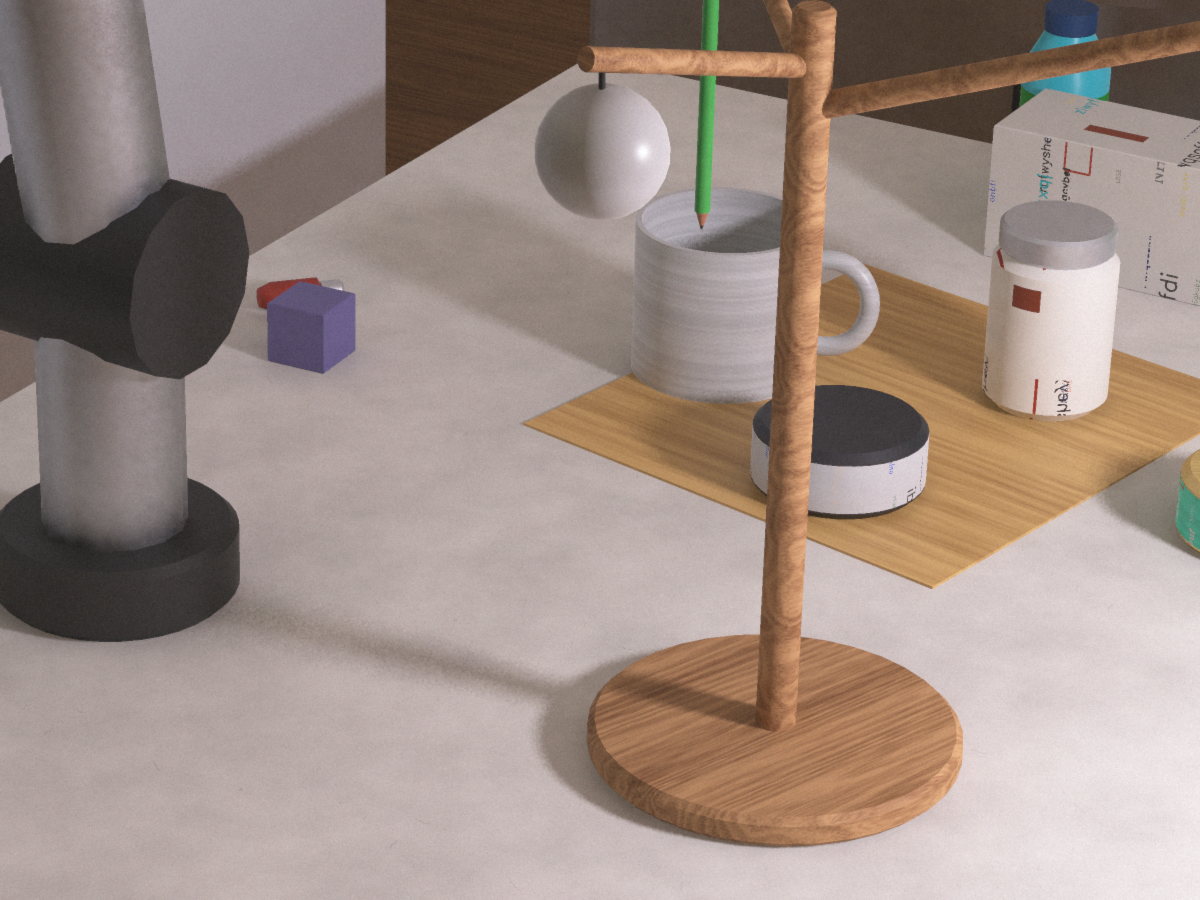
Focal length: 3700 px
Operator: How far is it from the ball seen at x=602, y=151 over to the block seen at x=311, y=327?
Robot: 0.56 m
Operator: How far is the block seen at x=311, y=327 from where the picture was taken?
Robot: 1.89 m
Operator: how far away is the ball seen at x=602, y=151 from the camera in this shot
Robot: 1.35 m
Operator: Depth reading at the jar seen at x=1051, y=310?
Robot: 1.83 m
